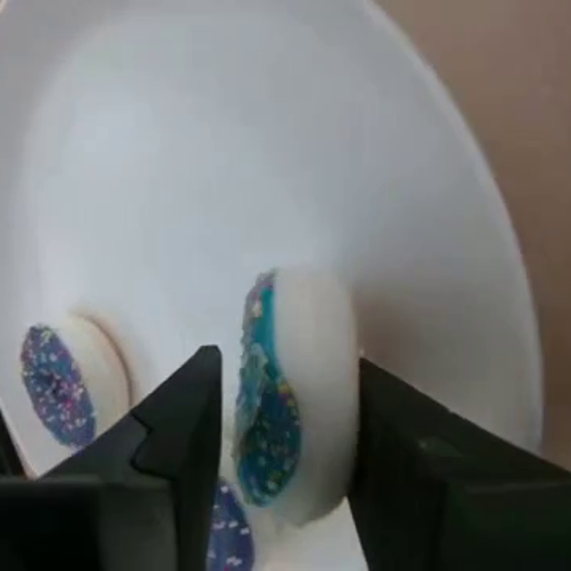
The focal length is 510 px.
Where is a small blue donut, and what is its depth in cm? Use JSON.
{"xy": [51, 375], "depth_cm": 17.2}
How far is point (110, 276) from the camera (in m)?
0.158
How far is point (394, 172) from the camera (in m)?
0.094
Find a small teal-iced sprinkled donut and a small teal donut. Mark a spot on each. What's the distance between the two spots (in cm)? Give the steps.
Small teal-iced sprinkled donut: pixel (297, 397), depth ~ 8.4 cm
Small teal donut: pixel (265, 451), depth ~ 9.0 cm
Difference in the image plane ~ 1.2 cm
Depth difference = 9.0 - 8.4 = 0.6 cm
Total distance = sqrt(difference in the image plane**2 + depth difference**2) = sqrt(1.2**2 + 0.6**2) = 1.3 cm
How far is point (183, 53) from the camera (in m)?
0.121
